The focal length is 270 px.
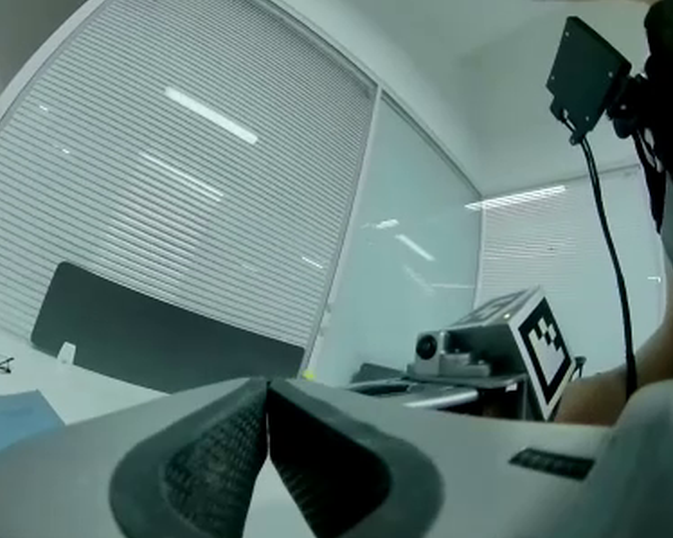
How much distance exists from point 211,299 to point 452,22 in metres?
2.79

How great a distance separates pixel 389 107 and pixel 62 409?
1788 millimetres

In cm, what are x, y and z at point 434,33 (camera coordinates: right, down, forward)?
(98.9, -199.3, 191.5)

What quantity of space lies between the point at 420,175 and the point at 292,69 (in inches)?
35.91

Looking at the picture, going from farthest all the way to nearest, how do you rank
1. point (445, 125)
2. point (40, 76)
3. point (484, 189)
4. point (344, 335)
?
1. point (484, 189)
2. point (445, 125)
3. point (344, 335)
4. point (40, 76)

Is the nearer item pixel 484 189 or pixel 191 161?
pixel 191 161

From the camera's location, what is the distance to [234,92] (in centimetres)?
80.5

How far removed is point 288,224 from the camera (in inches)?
37.19

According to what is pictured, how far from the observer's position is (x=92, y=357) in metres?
0.49

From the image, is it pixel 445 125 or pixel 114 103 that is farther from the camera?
pixel 445 125

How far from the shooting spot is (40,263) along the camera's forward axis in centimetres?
43.6

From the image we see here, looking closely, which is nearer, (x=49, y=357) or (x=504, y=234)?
(x=49, y=357)

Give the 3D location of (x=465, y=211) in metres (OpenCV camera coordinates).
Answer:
(0.923, -0.387, 1.907)

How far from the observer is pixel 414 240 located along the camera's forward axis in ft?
4.79

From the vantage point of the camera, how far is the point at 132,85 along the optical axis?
0.57 m

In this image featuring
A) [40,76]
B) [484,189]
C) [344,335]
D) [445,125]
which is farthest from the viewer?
[484,189]

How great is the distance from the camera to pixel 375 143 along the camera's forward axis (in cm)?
128.3

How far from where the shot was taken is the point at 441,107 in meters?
1.80

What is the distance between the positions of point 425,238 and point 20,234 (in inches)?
67.89

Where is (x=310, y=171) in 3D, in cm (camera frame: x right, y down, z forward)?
(-9.1, -37.8, 101.5)

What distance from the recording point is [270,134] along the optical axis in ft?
2.95

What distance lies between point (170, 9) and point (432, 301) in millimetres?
1863

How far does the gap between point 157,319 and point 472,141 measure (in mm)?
2482
